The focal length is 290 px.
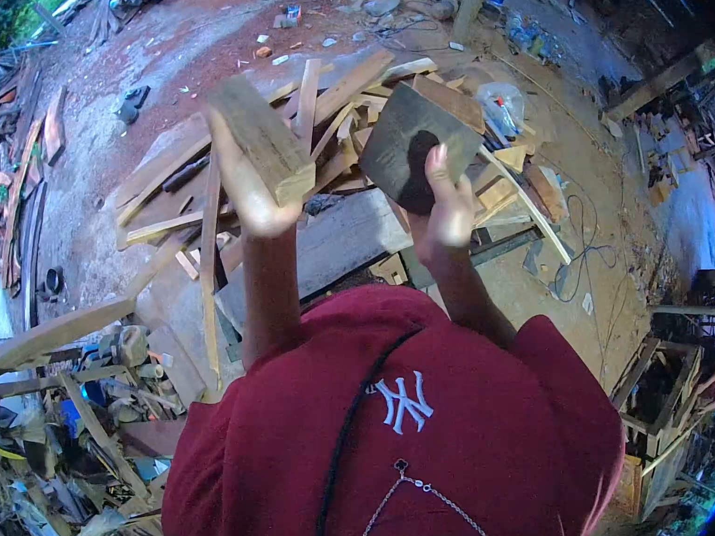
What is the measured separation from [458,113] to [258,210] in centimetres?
75.2

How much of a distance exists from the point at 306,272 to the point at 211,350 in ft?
1.119

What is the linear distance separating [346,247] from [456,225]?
1.562ft

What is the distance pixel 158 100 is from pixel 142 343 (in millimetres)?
1911

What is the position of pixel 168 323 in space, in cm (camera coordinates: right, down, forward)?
(-108.0, 31.0, 136.9)

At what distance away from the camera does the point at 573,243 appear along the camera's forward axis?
5.154 feet

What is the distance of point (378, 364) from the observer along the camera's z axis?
0.794ft

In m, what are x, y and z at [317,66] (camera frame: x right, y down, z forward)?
(-0.112, -0.630, 0.730)

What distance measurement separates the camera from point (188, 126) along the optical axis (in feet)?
5.309

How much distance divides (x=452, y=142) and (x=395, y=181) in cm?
6.5

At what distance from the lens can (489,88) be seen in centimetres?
77.1

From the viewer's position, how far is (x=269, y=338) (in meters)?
0.263

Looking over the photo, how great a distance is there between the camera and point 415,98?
0.203 metres

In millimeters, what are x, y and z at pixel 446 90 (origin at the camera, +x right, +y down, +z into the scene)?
(296, -576, 773)

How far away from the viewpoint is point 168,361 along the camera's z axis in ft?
4.230

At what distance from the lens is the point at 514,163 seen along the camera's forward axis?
0.717 meters

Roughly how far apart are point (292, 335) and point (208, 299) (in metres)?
0.516

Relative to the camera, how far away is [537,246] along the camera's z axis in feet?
5.027
